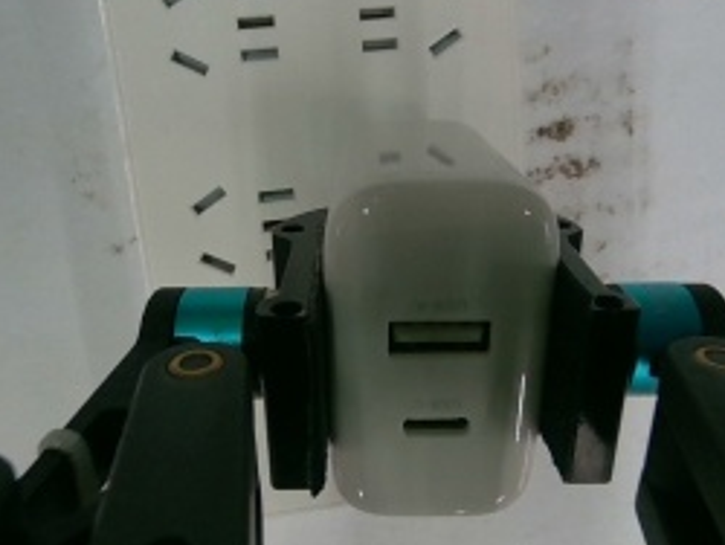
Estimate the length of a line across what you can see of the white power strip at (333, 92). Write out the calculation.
Real size ~ 8.4 cm
Edge pixels: (124, 104), (518, 83)
Size in pixels = sqrt((518 - 124)**2 + (104 - 83)**2) = 395 px
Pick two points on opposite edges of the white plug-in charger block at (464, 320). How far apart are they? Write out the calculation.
Real size ~ 3.1 cm
Edge pixels: (332, 320), (546, 320)
Size in pixels = 546 - 332 = 214 px
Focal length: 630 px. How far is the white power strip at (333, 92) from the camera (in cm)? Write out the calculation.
Distance = focal length * real size / size in pixels = 630 * 8.4 / 395 = 13.4 cm
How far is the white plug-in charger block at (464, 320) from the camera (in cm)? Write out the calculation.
Distance = focal length * real size / size in pixels = 630 * 3.1 / 214 = 9.1 cm
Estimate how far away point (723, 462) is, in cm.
6.0
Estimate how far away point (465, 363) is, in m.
0.091
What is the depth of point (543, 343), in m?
0.092
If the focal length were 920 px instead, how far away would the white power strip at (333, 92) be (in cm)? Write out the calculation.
Distance = focal length * real size / size in pixels = 920 * 8.4 / 395 = 19.6 cm
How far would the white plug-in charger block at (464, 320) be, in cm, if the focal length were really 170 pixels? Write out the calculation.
Distance = focal length * real size / size in pixels = 170 * 3.1 / 214 = 2.5 cm
